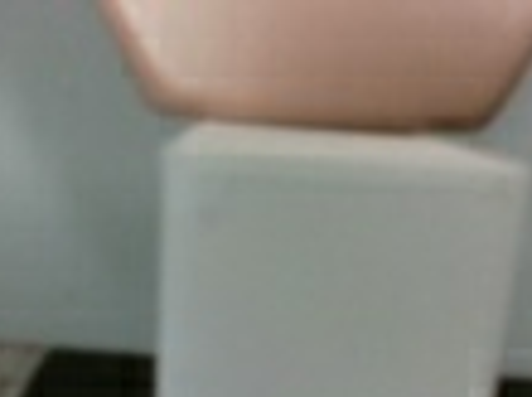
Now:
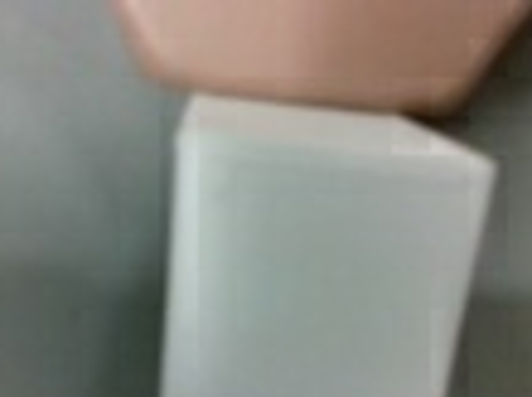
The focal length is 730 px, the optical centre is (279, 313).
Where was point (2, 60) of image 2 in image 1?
out of view
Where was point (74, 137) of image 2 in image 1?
out of view
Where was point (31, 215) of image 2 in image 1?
out of view
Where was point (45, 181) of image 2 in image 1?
out of view
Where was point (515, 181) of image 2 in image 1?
out of view
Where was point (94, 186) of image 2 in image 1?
out of view
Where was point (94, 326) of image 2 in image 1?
out of view
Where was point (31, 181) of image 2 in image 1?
out of view
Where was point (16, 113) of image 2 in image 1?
out of view
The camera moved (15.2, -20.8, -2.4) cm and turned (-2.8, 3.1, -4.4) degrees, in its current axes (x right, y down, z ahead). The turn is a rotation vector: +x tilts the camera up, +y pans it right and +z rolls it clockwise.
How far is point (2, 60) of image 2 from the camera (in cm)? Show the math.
In image 1: out of view, so can't triangulate
Estimated depth ≈ 8.1 cm
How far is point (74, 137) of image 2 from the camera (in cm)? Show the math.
In image 1: out of view, so can't triangulate
Estimated depth ≈ 8.4 cm
